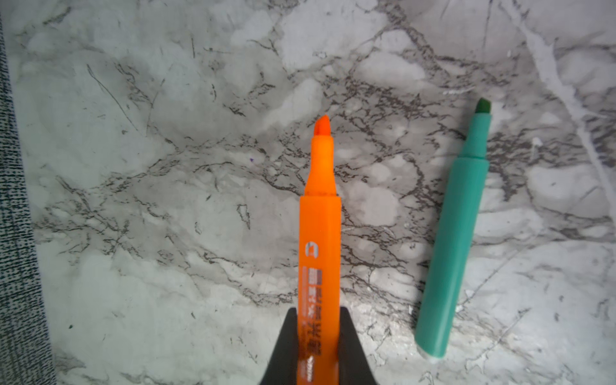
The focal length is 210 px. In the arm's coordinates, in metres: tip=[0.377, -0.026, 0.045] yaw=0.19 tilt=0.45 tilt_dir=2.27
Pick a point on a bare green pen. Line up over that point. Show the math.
Bare green pen: pixel (453, 253)
Spot straight below the gripper: (315, 317)
Error right in the image ≈ 0.063 m
Error up in the image ≈ 0.024 m
Image right, in the arm's axes = (cos(yaw), sin(yaw)) = (cos(0.19), sin(0.19)) = (0.982, 0.189)
Image up, in the arm's axes = (-sin(yaw), cos(yaw)) = (-0.189, 0.982)
Move = error right × image right + error up × image up = 0.063 × (0.982, 0.189) + 0.024 × (-0.189, 0.982) = (0.057, 0.035) m
New position = tip + move = (0.377, -0.026) + (0.057, 0.035) = (0.434, 0.009) m
Distance to move = √(0.057² + 0.035²) = 0.067 m
Already lined up (within 0.02 m)? 0.067 ≥ 0.02, so no
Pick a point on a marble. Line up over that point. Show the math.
Marble: pixel (166, 166)
Spot straight below the gripper: (315, 317)
Error right in the image ≈ -0.114 m
Error up in the image ≈ 0.066 m
Image right, in the arm's axes = (cos(yaw), sin(yaw)) = (cos(0.19), sin(0.19)) = (0.982, 0.189)
Image up, in the arm's axes = (-sin(yaw), cos(yaw)) = (-0.189, 0.982)
Move = error right × image right + error up × image up = -0.114 × (0.982, 0.189) + 0.066 × (-0.189, 0.982) = (-0.124, 0.043) m
New position = tip + move = (0.377, -0.026) + (-0.124, 0.043) = (0.253, 0.017) m
Distance to move = √((-0.124)² + 0.043²) = 0.131 m
Already lined up (within 0.02 m)? 0.131 ≥ 0.02, so no
